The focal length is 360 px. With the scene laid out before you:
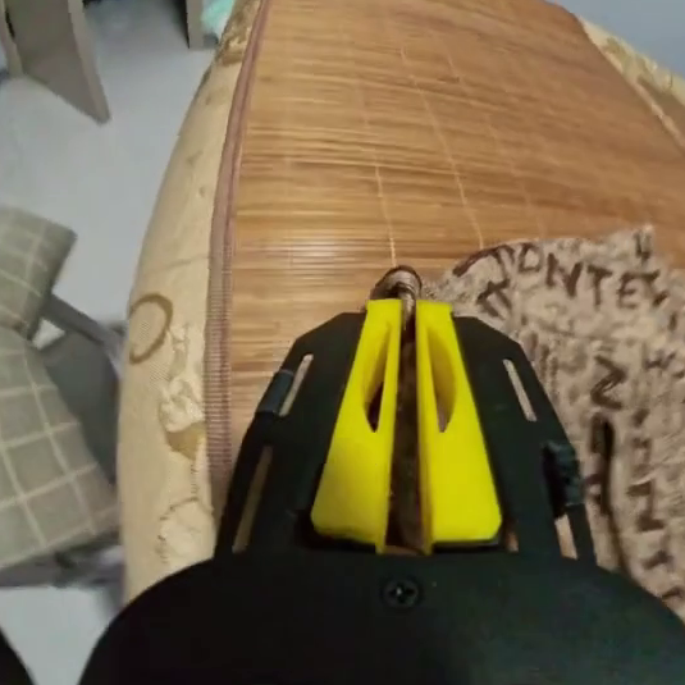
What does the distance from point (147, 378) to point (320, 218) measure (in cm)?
18.4

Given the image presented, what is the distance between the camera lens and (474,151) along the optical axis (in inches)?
13.90

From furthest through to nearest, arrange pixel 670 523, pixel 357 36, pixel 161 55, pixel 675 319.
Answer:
pixel 161 55 > pixel 357 36 > pixel 675 319 > pixel 670 523

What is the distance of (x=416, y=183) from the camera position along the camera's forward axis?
0.32 meters

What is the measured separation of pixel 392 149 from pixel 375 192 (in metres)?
0.07

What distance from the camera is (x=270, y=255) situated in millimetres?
271

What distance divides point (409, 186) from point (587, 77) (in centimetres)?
67.3

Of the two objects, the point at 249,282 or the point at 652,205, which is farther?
the point at 652,205

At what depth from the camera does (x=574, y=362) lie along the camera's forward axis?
254mm

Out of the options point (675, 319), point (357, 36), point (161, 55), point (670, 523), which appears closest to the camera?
point (670, 523)

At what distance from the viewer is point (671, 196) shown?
0.41m

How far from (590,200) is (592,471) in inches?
13.27

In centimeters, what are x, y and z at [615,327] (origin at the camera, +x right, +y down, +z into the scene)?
(26.9, -1.0, 29.1)

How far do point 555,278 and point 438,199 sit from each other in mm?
136

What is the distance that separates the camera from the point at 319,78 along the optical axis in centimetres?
36.2

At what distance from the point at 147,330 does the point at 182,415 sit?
78 mm

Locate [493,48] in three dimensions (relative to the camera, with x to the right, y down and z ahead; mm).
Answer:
(263, -547, 486)

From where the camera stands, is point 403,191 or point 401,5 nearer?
point 403,191

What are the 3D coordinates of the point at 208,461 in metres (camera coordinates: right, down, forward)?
(-0.087, 0.076, 0.219)

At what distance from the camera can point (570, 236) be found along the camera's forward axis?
0.33 m

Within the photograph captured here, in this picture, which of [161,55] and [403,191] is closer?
[403,191]

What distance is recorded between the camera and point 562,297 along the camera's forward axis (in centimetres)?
29.3

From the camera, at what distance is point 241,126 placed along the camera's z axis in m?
0.32
